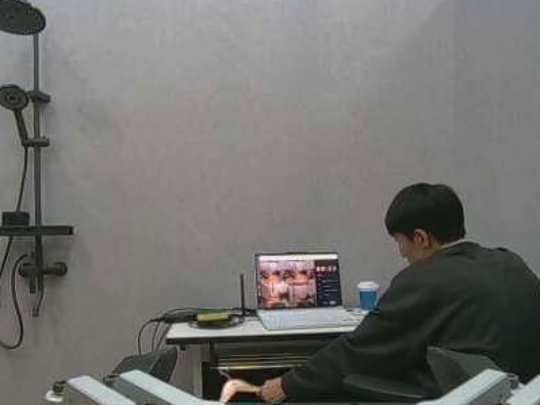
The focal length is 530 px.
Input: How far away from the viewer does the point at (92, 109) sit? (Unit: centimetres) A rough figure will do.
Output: 229 cm
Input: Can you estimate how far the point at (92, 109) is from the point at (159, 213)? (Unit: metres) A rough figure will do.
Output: 0.52 m
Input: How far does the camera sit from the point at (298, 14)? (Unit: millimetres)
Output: 2373 mm
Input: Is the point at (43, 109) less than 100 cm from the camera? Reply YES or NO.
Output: NO
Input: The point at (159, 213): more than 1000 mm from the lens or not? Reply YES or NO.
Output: YES
